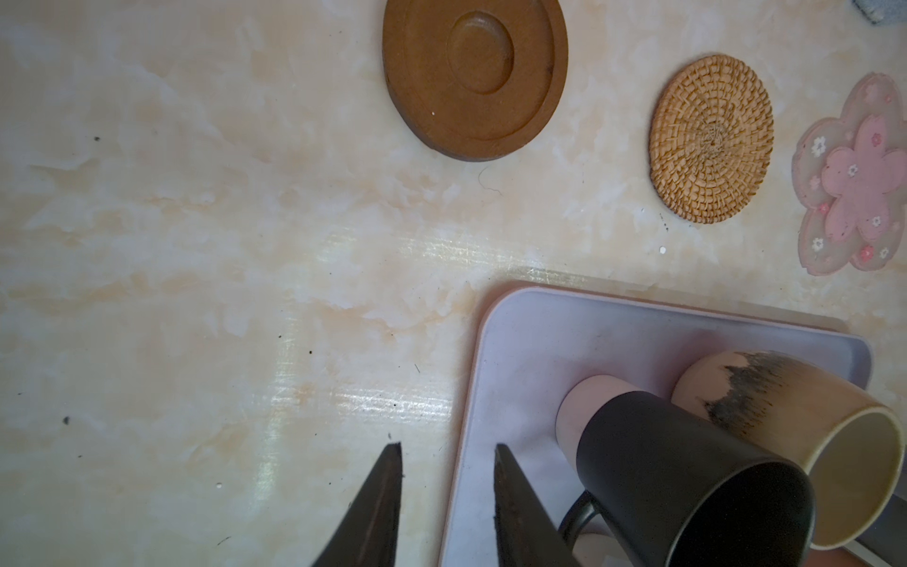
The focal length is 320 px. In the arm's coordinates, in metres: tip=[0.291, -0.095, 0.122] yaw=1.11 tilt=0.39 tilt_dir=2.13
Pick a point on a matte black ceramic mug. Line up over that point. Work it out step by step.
Matte black ceramic mug: pixel (700, 501)
Where the gripper would land: (405, 336)
Gap right in the picture ≈ 0.113 m
Gap up in the picture ≈ -0.042 m
Picture right, in the arm's axes = (cos(yaw), sin(yaw)) = (cos(1.11), sin(1.11)) = (0.445, 0.896)
Picture up, in the arm's axes = (-sin(yaw), cos(yaw)) = (-0.896, 0.445)
Move = gap right * picture right + gap up * picture up = 0.113 * (0.445, 0.896) + (-0.042) * (-0.896, 0.445) = (0.088, 0.083) m
Goal = tip + move = (0.291, -0.095) + (0.088, 0.083) = (0.379, -0.012) m
Distance to move = sqrt(0.088^2 + 0.083^2) = 0.121 m
Lined up before moving (within 0.02 m)? 0.121 >= 0.02, so no
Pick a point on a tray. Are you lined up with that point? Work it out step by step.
Tray: pixel (555, 337)
Where the gripper would land: (405, 336)
Gap right in the picture ≈ 0.106 m
Gap up in the picture ≈ -0.007 m
Picture right, in the arm's axes = (cos(yaw), sin(yaw)) = (cos(1.11), sin(1.11)) = (0.445, 0.896)
Picture up, in the arm's axes = (-sin(yaw), cos(yaw)) = (-0.896, 0.445)
Move = gap right * picture right + gap up * picture up = 0.106 * (0.445, 0.896) + (-0.007) * (-0.896, 0.445) = (0.053, 0.092) m
Goal = tip + move = (0.291, -0.095) + (0.053, 0.092) = (0.344, -0.003) m
Distance to move = sqrt(0.053^2 + 0.092^2) = 0.106 m
Lined up (within 0.02 m)? 0.106 >= 0.02, so no
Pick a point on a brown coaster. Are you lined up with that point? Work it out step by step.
Brown coaster: pixel (474, 55)
Where the gripper would land: (405, 336)
Gap right in the picture ≈ 0.042 m
Gap up in the picture ≈ 0.158 m
Picture right, in the arm's axes = (cos(yaw), sin(yaw)) = (cos(1.11), sin(1.11)) = (0.445, 0.896)
Picture up, in the arm's axes = (-sin(yaw), cos(yaw)) = (-0.896, 0.445)
Move = gap right * picture right + gap up * picture up = 0.042 * (0.445, 0.896) + 0.158 * (-0.896, 0.445) = (-0.123, 0.108) m
Goal = tip + move = (0.291, -0.095) + (-0.123, 0.108) = (0.168, 0.013) m
Distance to move = sqrt((-0.123)^2 + 0.108^2) = 0.164 m
Lined up (within 0.02 m)? 0.164 >= 0.02, so no
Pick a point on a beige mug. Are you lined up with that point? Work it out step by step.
Beige mug: pixel (776, 400)
Where the gripper would land: (405, 336)
Gap right in the picture ≈ 0.210 m
Gap up in the picture ≈ -0.029 m
Picture right, in the arm's axes = (cos(yaw), sin(yaw)) = (cos(1.11), sin(1.11)) = (0.445, 0.896)
Picture up, in the arm's axes = (-sin(yaw), cos(yaw)) = (-0.896, 0.445)
Move = gap right * picture right + gap up * picture up = 0.210 * (0.445, 0.896) + (-0.029) * (-0.896, 0.445) = (0.119, 0.175) m
Goal = tip + move = (0.291, -0.095) + (0.119, 0.175) = (0.410, 0.080) m
Distance to move = sqrt(0.119^2 + 0.175^2) = 0.212 m
Lined up (within 0.02 m)? 0.212 >= 0.02, so no
